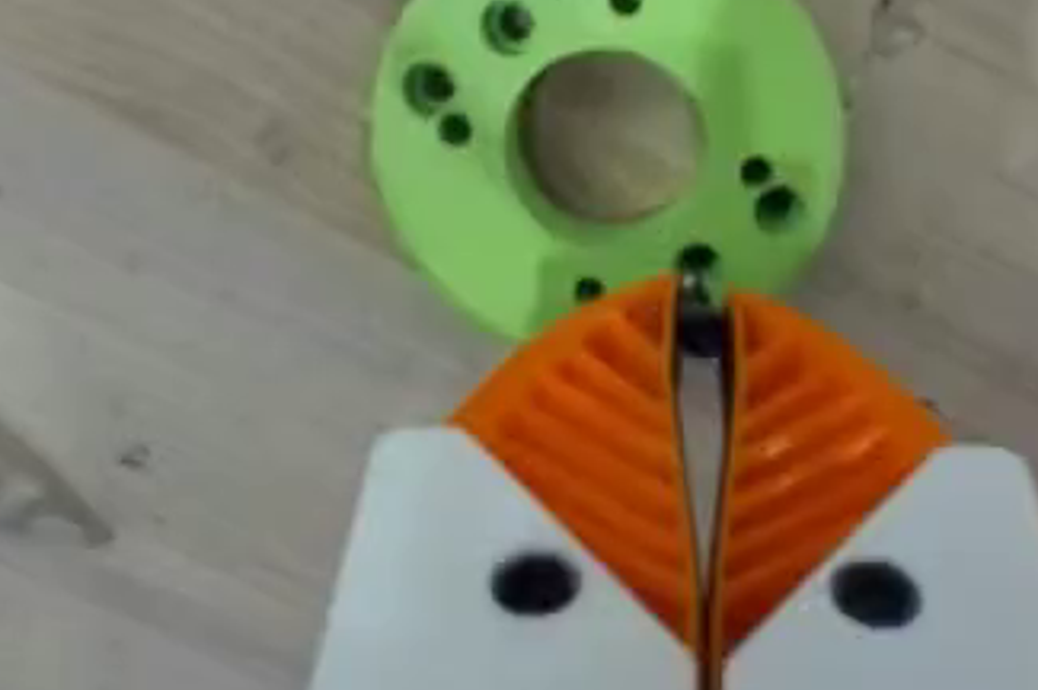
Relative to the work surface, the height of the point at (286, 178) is 0.0 centimetres.
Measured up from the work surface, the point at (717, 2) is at 1.9 centimetres.
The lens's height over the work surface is 23.5 centimetres.
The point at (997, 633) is 15.2 centimetres above the work surface.
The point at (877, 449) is 11.5 centimetres above the work surface.
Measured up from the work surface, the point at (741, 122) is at 2.0 centimetres.
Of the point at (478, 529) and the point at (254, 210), the point at (478, 529) is higher.
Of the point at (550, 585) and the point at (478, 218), the point at (550, 585) is higher.
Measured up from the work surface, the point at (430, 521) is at 13.2 centimetres.
